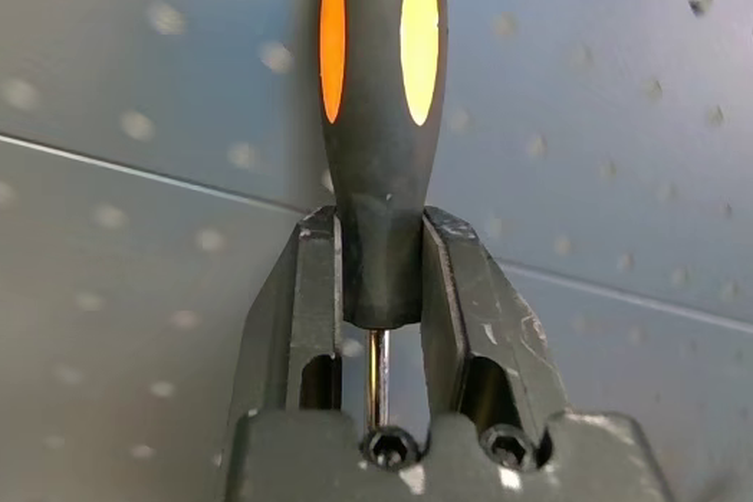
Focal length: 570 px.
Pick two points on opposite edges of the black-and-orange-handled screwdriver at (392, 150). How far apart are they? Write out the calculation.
Physical size ≈ 2.2 cm
Edges: (326, 150), (434, 150)
Size in the image = 434 − 326 = 108 px
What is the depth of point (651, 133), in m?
0.161
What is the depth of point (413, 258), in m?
0.116
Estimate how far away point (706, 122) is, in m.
0.164
